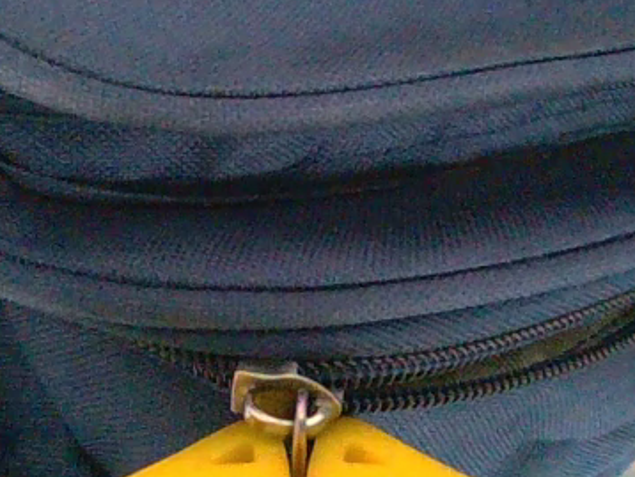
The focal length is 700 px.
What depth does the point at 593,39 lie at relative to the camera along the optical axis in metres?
0.103

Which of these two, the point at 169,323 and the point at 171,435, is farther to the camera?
the point at 171,435

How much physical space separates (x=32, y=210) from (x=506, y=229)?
64 mm

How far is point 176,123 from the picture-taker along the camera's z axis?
8.4cm

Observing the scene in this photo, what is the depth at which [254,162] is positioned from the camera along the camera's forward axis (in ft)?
0.304

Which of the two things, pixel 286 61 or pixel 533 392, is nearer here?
pixel 286 61

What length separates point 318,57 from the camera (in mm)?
91

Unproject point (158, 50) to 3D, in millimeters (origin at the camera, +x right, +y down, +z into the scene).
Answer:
(-20, -24, 86)

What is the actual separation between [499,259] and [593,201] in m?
0.021

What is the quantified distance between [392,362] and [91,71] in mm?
53

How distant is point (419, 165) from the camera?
101 millimetres

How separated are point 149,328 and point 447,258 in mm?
40

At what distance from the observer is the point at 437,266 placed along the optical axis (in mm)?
92

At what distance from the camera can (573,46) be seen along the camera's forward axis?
0.332ft

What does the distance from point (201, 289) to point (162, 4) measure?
37mm

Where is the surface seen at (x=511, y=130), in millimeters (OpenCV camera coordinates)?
(29, -16, 105)

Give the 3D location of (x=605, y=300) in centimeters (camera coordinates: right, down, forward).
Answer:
(4.3, 0.9, 10.5)

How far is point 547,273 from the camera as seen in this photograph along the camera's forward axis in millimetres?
96

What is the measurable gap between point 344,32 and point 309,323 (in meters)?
0.039

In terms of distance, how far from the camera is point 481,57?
0.317ft
